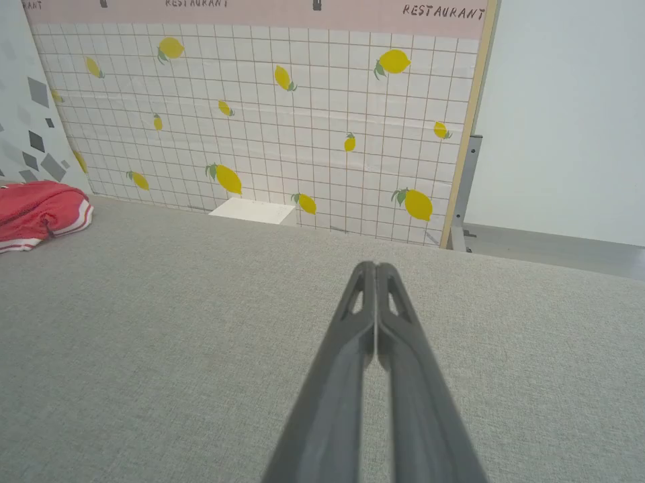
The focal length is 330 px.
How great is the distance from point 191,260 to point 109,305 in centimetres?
9.5

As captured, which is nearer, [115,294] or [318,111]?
[115,294]

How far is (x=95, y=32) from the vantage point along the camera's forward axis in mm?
976

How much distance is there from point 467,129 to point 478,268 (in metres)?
0.52

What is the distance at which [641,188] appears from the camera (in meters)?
0.87

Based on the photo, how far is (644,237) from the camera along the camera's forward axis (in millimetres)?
935

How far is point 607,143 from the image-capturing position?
33.32 inches

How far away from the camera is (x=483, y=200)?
1049 millimetres

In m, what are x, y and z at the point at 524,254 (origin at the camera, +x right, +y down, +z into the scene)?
(0.704, 0.046, 1.077)

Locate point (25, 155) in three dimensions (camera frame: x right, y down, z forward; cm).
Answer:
(-110.9, -32.2, 134.0)

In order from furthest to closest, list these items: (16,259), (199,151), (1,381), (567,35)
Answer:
1. (199,151)
2. (567,35)
3. (16,259)
4. (1,381)

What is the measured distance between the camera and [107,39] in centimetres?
97.5

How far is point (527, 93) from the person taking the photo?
856mm

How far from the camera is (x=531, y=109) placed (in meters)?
0.87

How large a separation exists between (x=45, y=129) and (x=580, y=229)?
1852 mm

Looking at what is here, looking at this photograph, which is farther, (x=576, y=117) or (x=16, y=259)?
(x=576, y=117)

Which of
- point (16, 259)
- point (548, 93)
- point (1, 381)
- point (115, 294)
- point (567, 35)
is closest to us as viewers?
point (1, 381)

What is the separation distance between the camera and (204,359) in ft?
0.95

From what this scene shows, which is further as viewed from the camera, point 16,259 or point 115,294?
point 16,259

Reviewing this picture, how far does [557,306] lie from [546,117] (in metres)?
0.78

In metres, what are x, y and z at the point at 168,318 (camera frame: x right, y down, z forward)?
(-0.143, 0.073, 0.330)

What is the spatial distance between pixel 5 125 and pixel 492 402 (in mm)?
1744

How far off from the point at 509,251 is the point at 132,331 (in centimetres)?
112.9
